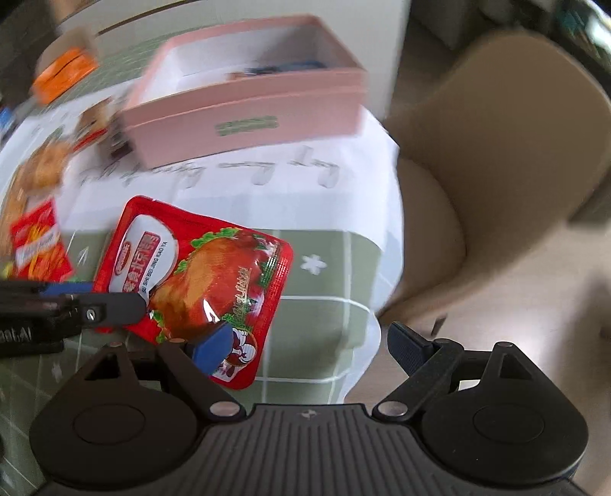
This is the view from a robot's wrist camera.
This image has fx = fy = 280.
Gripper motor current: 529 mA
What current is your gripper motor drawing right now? My gripper motor is drawing 529 mA.
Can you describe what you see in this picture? My gripper is close to a red food packet on a table covered with a green and white cloth, with an open box, other snack packets and a chair nearby.
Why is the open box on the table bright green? It isn't green; it's pink.
Depth-wise, the open pink box at (244, 115) or the beige chair at (496, 153): which comes first? Reply in plain English. Looks like the open pink box.
